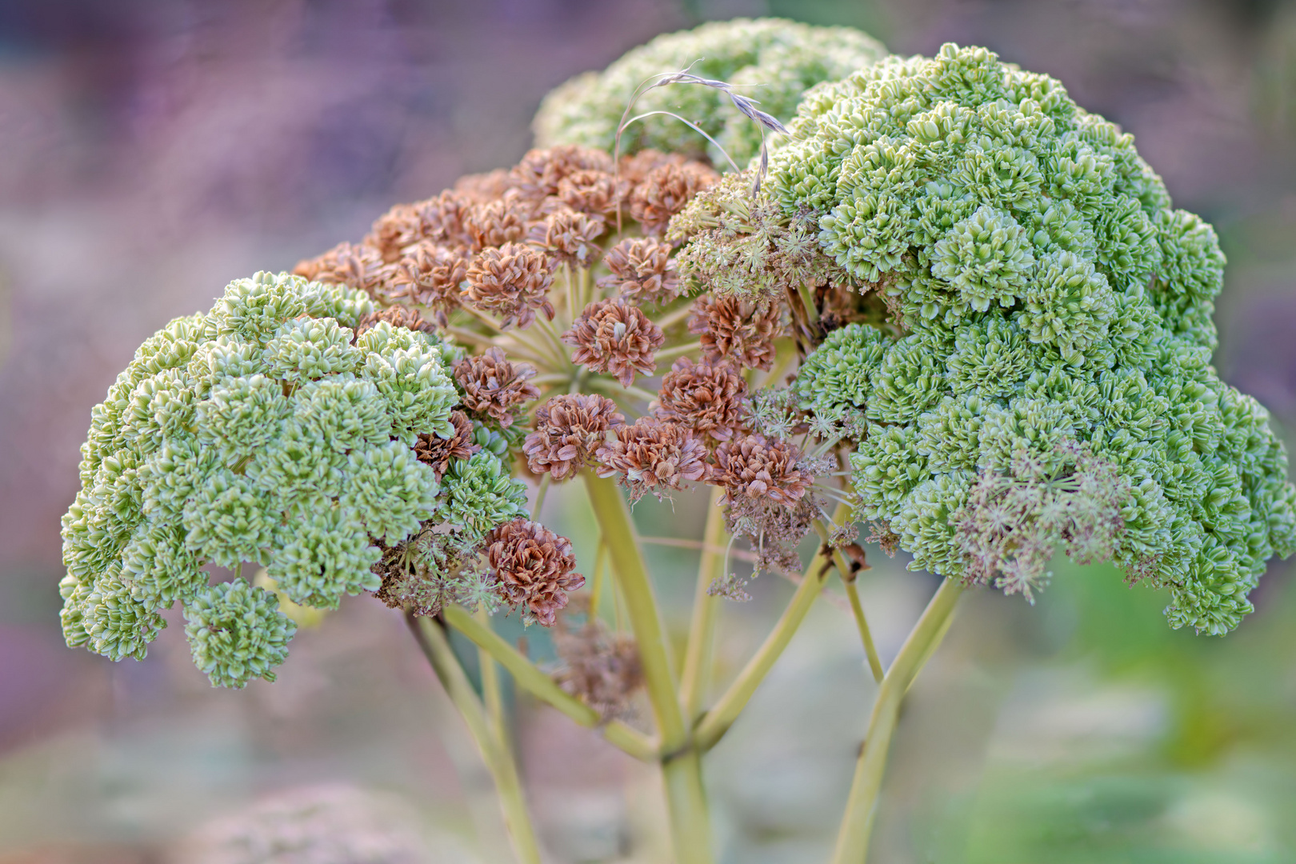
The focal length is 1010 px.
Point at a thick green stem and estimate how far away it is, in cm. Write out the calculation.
Position in the image: (702, 613)
Endpoints: (690, 722), (721, 489)
Size in the image = sqrt((721 - 690)^2 + (722 - 489)^2) = 235 px
True size ≈ 4.8 cm
Depth = focal length * true size / size in the image = 1010 * 4.8 / 235 = 20.6 cm
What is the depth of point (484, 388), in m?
0.15
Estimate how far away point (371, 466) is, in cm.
13.5
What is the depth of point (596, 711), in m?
0.18
